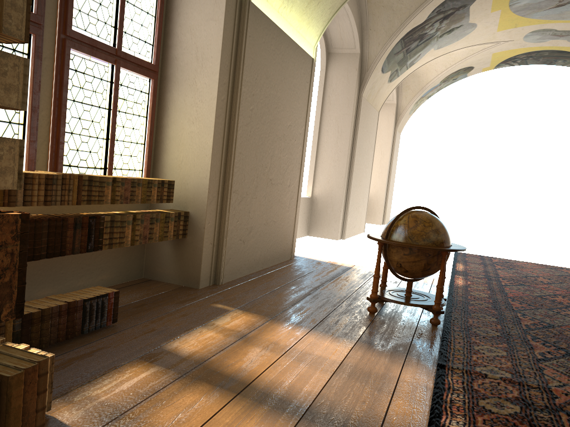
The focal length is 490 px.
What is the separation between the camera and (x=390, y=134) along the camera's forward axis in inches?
832

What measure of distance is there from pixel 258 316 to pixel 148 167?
8.43 ft

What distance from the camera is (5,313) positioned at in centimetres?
263

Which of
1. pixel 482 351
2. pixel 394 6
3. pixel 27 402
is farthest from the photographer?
pixel 394 6

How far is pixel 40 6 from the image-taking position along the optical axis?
186 inches

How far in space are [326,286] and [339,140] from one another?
7049 mm

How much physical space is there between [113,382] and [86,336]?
40.5 inches

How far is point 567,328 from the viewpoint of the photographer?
663 centimetres

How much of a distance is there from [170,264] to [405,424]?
423cm

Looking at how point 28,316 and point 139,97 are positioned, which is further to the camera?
point 139,97

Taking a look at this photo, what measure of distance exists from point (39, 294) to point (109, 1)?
3.37 metres

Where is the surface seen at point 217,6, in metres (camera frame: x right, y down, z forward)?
(-0.88, -2.80, 6.39)

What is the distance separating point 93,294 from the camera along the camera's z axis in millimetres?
4577

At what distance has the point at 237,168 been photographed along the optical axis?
23.4 feet

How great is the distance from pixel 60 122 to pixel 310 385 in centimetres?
366

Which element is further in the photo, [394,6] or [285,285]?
[394,6]

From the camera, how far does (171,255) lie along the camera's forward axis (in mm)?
6819

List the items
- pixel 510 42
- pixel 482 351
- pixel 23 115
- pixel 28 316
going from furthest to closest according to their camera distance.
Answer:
1. pixel 510 42
2. pixel 482 351
3. pixel 23 115
4. pixel 28 316

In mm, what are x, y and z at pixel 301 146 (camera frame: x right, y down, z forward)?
(334, -1512, 9697)

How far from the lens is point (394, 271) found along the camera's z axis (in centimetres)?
647

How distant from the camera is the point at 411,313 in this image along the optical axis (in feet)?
21.6

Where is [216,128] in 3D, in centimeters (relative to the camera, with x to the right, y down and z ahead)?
(-91, -127, 656)
